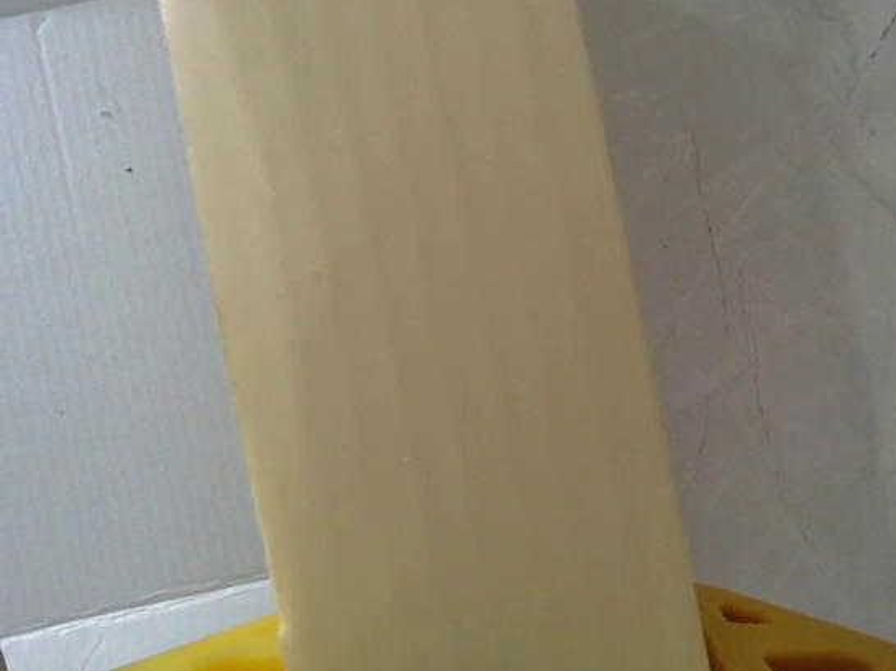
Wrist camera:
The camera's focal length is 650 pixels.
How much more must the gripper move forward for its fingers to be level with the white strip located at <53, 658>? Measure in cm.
7.2
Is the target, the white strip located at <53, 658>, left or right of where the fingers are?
left
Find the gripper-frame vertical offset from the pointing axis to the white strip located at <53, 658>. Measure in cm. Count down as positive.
9.3
